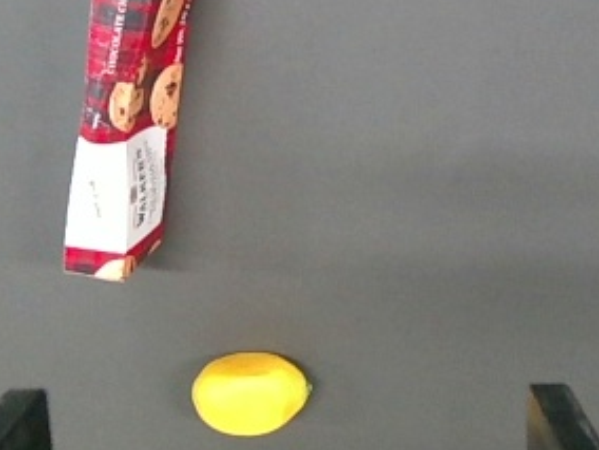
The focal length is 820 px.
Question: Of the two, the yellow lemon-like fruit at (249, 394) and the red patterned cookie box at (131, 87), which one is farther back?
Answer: The yellow lemon-like fruit

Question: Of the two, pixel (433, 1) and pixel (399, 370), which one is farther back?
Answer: Pixel (399, 370)

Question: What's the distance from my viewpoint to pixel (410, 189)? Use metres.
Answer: About 0.582 m

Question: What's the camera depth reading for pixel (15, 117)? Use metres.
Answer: About 0.573 m

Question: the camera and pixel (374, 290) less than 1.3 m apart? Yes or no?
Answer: Yes

